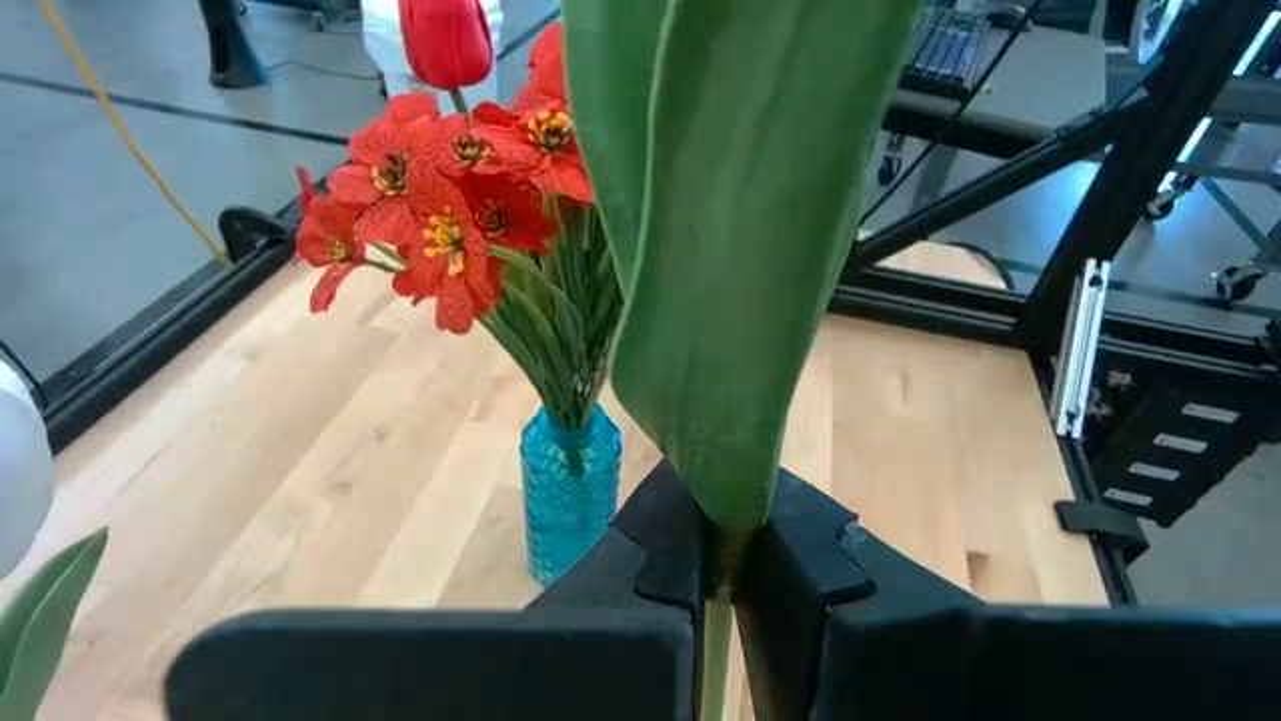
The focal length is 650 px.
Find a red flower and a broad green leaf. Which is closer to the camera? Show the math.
Red flower: pixel (451, 37), depth ≈ 22.5 cm
Broad green leaf: pixel (775, 71), depth ≈ 6.3 cm
Comparison: 6.3 < 22.5
Answer: broad green leaf
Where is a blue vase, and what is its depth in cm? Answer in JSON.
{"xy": [571, 459], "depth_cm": 33.9}
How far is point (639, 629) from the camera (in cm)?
3.5
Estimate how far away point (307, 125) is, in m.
2.783
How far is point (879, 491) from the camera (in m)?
0.495
